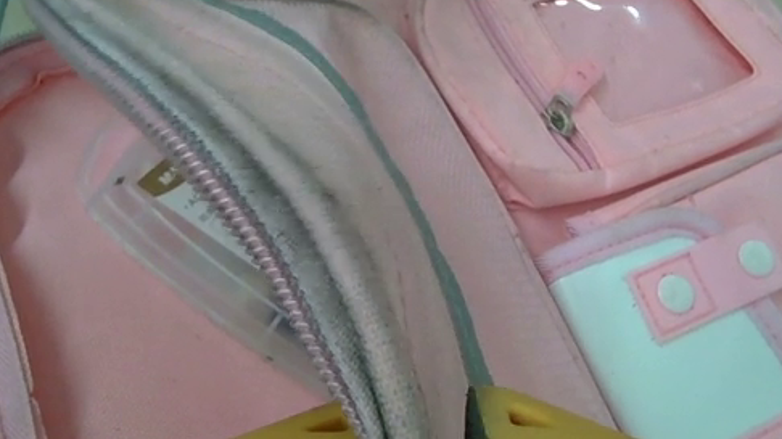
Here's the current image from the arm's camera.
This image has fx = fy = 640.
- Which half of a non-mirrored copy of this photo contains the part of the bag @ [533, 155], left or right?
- right
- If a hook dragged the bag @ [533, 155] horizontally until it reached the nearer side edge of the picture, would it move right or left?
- right
